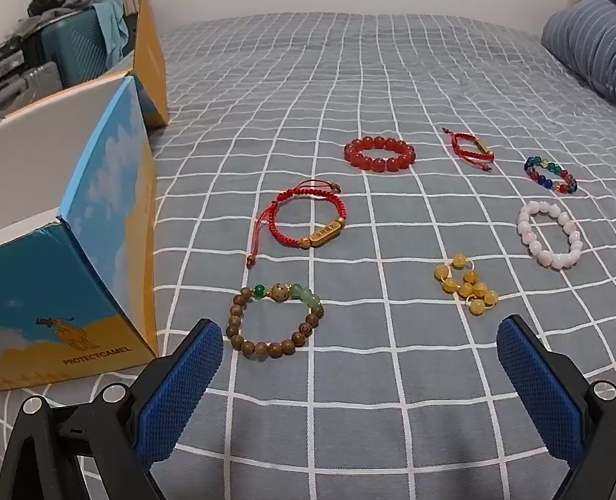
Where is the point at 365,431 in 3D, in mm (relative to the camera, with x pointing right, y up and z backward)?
(26, -94, -157)

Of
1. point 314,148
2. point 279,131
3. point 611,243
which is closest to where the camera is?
point 611,243

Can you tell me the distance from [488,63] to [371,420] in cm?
92.7

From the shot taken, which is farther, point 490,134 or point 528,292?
point 490,134

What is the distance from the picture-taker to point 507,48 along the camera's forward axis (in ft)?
2.572

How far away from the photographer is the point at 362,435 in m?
0.155

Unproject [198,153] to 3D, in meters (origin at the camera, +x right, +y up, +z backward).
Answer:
(-0.134, 0.112, -0.381)

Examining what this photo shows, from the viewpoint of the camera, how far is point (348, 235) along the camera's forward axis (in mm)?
267

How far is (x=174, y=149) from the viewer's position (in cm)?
39.3

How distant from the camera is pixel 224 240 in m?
0.268

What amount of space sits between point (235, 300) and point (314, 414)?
9.0 cm

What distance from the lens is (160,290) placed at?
236 mm

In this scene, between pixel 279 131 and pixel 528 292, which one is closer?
pixel 528 292

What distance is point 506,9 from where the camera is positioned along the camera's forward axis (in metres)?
0.869

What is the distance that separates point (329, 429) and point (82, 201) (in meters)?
0.167

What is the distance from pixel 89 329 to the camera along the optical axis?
0.527ft

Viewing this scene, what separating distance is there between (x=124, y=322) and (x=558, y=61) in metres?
1.240
